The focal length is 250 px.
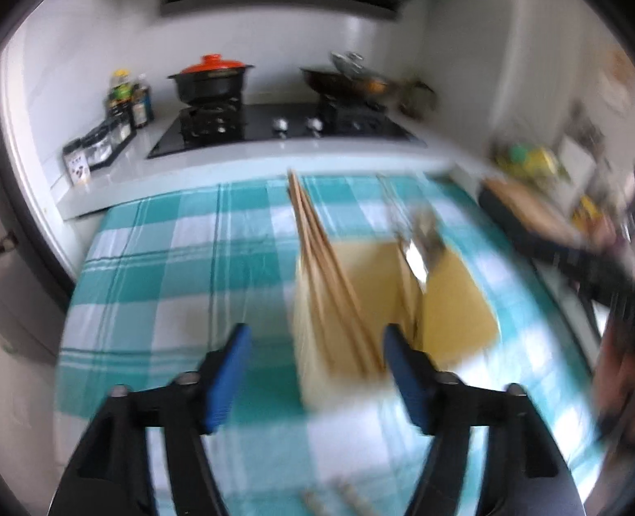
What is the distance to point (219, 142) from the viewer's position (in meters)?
0.507

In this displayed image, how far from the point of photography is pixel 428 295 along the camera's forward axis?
229 mm

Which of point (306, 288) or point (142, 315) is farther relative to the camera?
point (142, 315)

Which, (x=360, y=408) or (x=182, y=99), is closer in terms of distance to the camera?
(x=360, y=408)

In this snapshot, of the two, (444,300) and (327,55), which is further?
(327,55)

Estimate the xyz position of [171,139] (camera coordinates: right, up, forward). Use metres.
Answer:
(-0.378, 0.311, 0.526)

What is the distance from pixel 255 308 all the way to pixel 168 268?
5.93 inches

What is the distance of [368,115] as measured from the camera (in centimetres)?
62.3

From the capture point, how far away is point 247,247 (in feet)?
1.202

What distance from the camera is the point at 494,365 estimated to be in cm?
26.0

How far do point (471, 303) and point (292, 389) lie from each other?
0.192m

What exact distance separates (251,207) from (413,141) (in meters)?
0.516

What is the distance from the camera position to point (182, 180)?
43.9 centimetres

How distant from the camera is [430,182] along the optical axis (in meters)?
0.579

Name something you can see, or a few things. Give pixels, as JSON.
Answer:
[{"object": "holder", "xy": [318, 352]}]

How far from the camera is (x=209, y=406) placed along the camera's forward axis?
64 millimetres

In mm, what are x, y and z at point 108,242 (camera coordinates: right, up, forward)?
(-380, 31, 344)

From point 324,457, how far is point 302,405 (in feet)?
0.197
